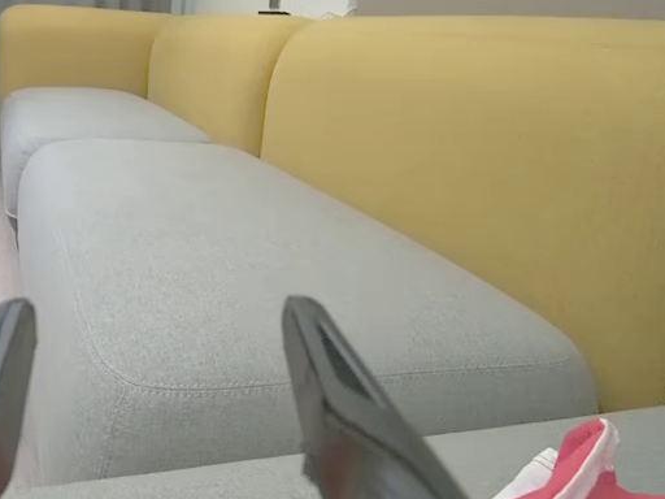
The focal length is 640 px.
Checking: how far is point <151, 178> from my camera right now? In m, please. ~1.072 meters.
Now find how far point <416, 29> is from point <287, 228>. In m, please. ~0.499 meters.
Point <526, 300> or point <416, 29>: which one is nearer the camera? Point <526, 300>.
